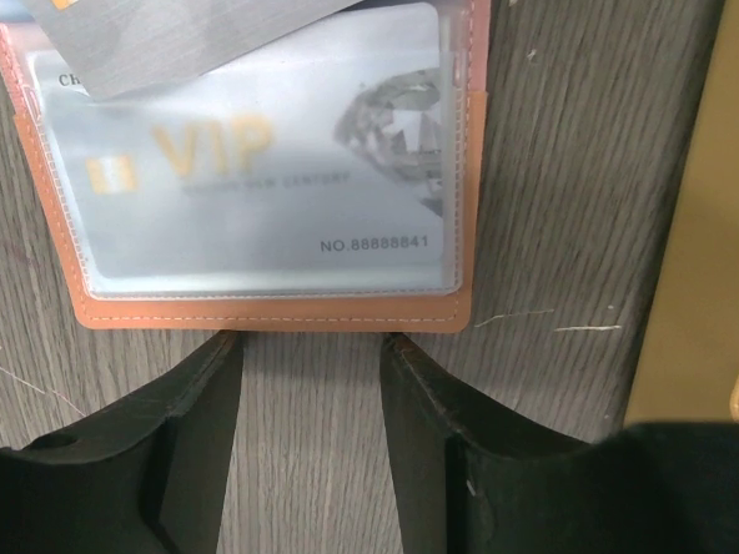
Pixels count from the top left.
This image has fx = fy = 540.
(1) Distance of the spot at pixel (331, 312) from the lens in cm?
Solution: 13.3 cm
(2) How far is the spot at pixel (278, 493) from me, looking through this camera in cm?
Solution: 18.1 cm
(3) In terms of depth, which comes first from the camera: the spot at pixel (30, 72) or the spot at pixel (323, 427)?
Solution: the spot at pixel (30, 72)
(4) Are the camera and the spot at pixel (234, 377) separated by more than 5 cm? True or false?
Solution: true
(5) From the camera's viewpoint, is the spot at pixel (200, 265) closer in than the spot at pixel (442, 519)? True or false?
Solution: false
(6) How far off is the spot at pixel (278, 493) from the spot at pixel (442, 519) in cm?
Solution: 12.0 cm
